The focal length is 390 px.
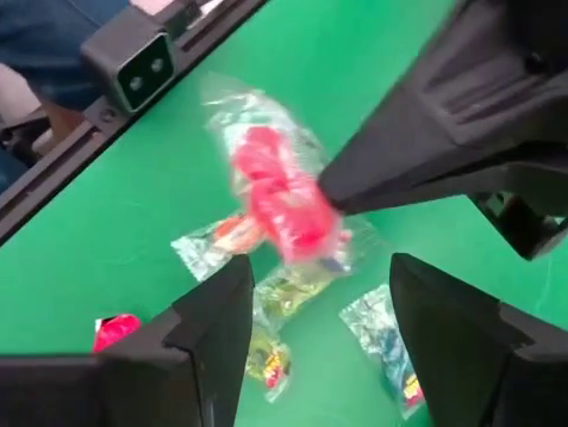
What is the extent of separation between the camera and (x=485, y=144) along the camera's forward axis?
0.097m

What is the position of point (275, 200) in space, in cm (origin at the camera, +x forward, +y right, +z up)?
(10.5, -0.2, 0.3)

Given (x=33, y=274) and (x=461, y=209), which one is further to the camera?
(x=461, y=209)

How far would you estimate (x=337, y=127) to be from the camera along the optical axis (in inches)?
11.02

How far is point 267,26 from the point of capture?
0.289 metres

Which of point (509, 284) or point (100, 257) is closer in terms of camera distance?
point (100, 257)

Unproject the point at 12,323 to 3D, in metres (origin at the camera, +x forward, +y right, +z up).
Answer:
(0.219, -0.156, -0.063)

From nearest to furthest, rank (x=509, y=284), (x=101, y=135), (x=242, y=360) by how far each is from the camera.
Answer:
1. (x=242, y=360)
2. (x=101, y=135)
3. (x=509, y=284)

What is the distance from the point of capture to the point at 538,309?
0.275 m

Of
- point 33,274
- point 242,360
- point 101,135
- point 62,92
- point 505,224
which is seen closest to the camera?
point 242,360

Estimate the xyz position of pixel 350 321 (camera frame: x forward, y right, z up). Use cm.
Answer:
(24.8, 4.3, -6.9)

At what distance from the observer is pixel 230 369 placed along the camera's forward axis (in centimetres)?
7.8

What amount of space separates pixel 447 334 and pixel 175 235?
0.647 ft

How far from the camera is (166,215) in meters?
0.246

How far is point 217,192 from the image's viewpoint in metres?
0.255

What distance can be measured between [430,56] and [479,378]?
83 millimetres

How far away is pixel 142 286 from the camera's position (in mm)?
234

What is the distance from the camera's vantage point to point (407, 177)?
101mm

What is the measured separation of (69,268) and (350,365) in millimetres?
183

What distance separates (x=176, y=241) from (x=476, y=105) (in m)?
0.188

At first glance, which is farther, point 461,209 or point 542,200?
point 461,209

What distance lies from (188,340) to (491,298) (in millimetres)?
58

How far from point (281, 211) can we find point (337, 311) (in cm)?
16.4
